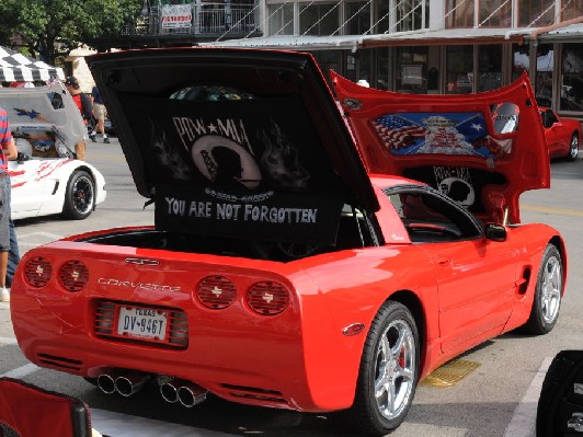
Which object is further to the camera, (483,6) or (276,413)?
(483,6)

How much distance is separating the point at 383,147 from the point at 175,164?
7.48ft

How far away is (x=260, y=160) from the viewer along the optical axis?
18.9 feet

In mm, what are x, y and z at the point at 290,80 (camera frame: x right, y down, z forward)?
(-3, -670, 5215)

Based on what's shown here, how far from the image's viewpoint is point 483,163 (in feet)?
25.6

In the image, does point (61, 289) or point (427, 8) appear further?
point (427, 8)

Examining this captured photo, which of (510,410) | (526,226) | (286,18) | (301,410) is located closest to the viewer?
(301,410)

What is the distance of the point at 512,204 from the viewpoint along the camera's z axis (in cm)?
801

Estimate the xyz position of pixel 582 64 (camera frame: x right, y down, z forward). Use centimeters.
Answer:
(876, -465, 3236)

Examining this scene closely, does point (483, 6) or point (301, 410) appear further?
point (483, 6)

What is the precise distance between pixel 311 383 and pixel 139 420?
121 centimetres

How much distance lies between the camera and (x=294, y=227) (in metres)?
5.84

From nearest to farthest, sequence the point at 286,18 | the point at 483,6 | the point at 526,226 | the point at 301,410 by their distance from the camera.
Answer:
1. the point at 301,410
2. the point at 526,226
3. the point at 483,6
4. the point at 286,18

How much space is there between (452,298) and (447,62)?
31589 millimetres

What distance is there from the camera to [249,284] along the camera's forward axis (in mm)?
4957

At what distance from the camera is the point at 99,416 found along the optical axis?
5662 millimetres

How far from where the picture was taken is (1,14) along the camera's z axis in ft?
148

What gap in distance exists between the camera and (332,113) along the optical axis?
527 centimetres

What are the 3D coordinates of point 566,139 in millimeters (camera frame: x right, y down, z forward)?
(6214, -1786, 24341)

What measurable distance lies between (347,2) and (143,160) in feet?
117

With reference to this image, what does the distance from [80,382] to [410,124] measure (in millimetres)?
3081

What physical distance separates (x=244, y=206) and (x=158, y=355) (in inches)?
46.8

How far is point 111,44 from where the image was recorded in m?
50.1
